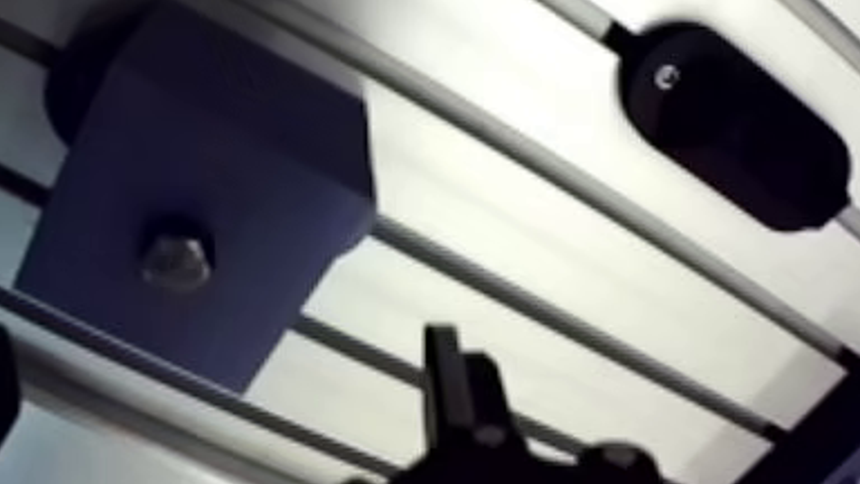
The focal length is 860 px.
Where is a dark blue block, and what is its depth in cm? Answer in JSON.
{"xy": [222, 149], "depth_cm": 20.8}
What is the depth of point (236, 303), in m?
0.231
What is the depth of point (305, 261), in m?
0.225
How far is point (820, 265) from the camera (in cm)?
31.4
